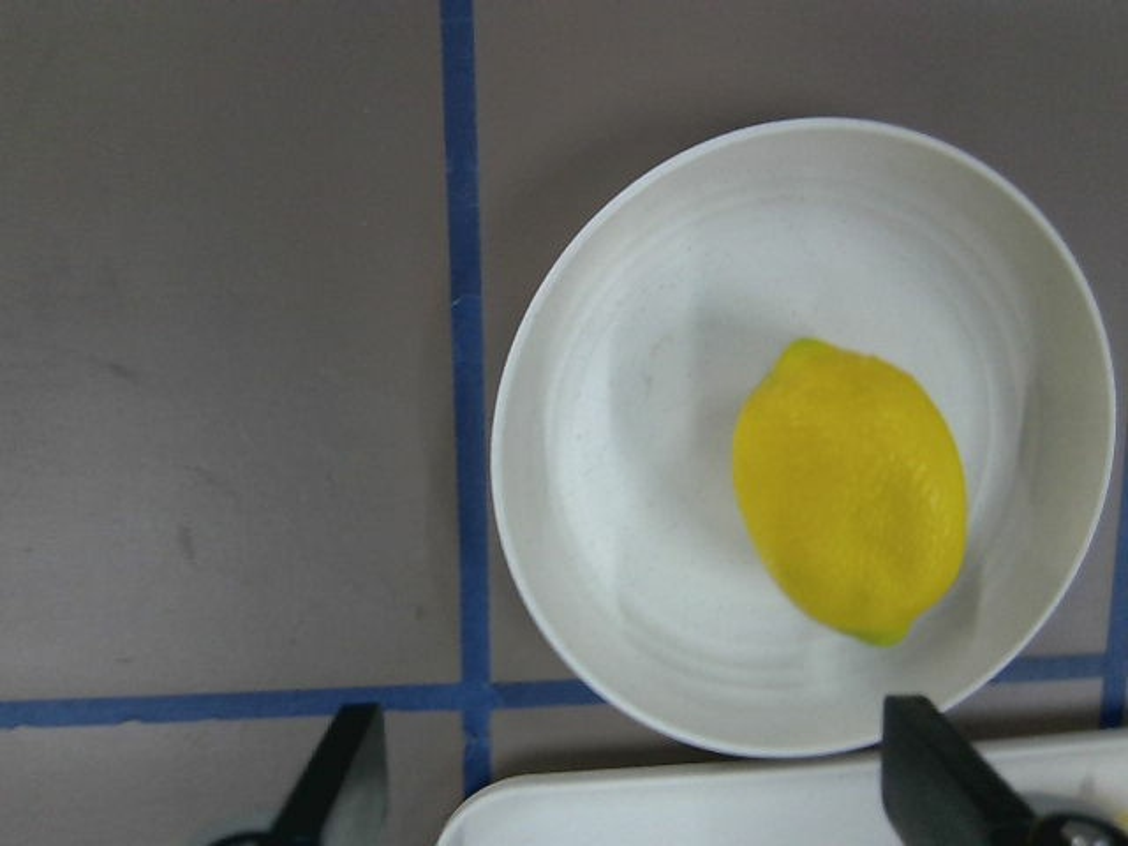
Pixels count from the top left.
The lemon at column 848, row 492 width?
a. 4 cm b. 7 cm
b
